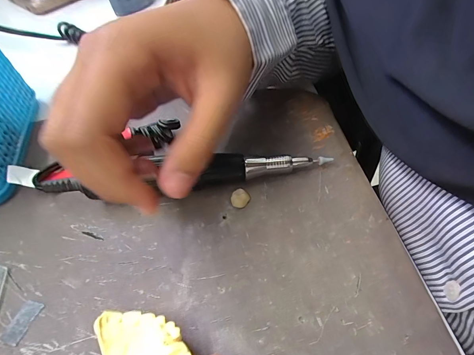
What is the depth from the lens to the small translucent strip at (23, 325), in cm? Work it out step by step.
Edges: (36, 301), (6, 344)
Physical span parallel to the image plane ≈ 3.0 cm
Span in the image = √((36 - 6)² + (344 - 301)²) = 52 px
Focal length ≈ 290 px
Distance from the camera = focal length · physical span / span in the image = 290 · 3.0 / 52 = 16.7 cm
